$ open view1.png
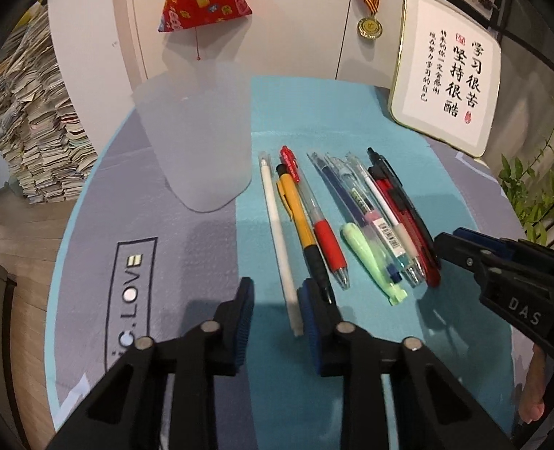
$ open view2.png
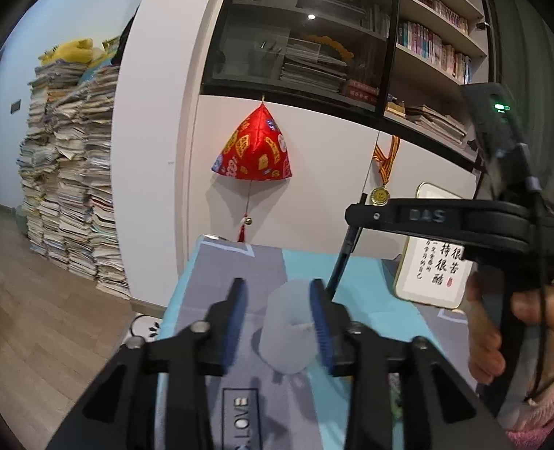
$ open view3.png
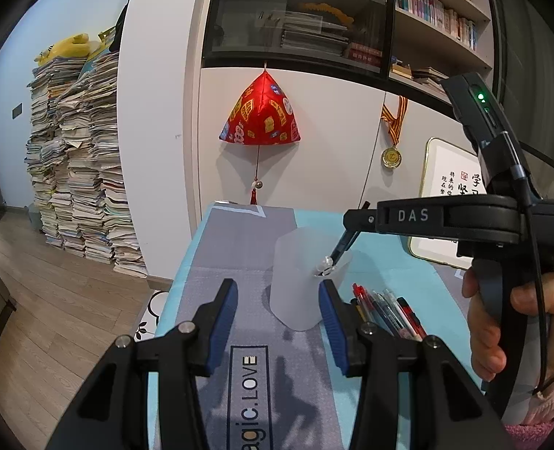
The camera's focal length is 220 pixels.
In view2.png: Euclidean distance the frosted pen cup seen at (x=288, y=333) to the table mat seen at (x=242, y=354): 8.6 centimetres.
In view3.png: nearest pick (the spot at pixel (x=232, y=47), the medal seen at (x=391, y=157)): The spot at pixel (x=232, y=47).
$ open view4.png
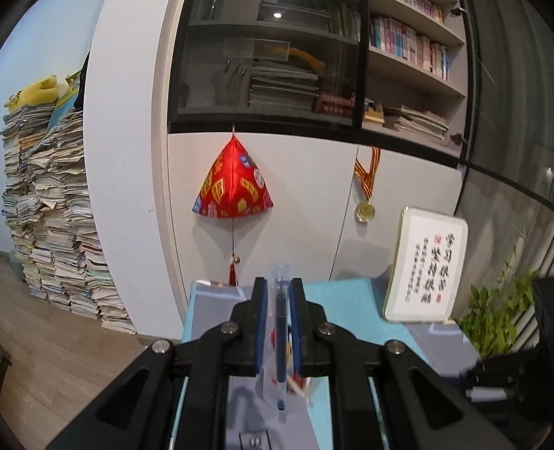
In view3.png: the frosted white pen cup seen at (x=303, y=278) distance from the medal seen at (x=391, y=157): 58.3 centimetres.
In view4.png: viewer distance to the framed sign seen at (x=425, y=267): 38.9 centimetres.
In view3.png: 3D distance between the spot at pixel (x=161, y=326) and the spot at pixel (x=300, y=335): 15.9 centimetres.
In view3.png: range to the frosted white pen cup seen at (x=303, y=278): 19.1 centimetres.
